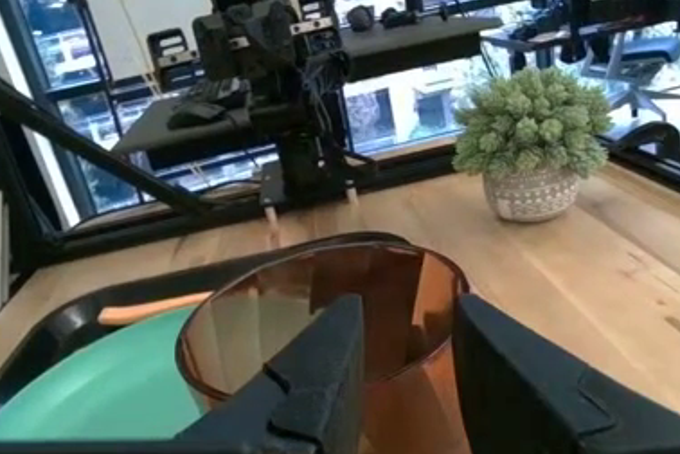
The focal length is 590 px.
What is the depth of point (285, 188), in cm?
76.4
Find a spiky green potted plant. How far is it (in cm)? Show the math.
Pixel: (536, 116)
Edge pixels: (526, 221), (538, 70)
Size in the image = √((538 − 526)² + (221 − 70)²) = 151 px
Real size ≈ 14.5 cm
Distance = focal length × real size ÷ size in the image = 590 × 14.5 ÷ 151 = 56.7 cm
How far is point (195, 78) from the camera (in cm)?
58.2
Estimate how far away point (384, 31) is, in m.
1.323
